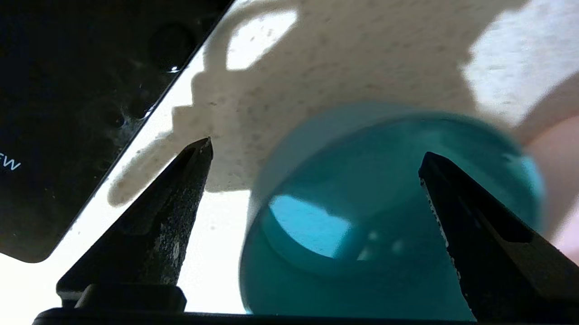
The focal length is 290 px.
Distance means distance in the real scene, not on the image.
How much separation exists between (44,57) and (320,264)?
0.172 metres

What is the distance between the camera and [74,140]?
5.10 inches

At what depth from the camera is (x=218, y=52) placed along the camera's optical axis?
0.422 ft

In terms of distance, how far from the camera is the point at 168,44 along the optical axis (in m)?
0.123

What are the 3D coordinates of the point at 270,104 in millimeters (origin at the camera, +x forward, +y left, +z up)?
(141, 9, 31)

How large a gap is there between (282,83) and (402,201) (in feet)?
0.336

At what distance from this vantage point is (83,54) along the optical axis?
0.390 feet

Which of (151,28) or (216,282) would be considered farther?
(216,282)

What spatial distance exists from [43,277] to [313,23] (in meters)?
0.184

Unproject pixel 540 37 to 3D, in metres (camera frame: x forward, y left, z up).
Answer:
(0.153, -0.131, 0.069)

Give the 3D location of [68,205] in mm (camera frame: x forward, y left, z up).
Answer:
(139, 105, -18)

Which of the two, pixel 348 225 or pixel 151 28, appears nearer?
pixel 151 28

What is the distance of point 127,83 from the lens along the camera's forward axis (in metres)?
0.125

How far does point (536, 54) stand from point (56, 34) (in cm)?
22.7

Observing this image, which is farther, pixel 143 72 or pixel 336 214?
pixel 336 214

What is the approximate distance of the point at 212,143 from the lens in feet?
0.468

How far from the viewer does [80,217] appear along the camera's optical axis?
5.66 inches

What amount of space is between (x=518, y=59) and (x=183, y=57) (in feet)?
0.557

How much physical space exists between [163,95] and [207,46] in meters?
0.029

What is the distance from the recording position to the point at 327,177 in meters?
0.168

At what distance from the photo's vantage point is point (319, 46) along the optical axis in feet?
0.444
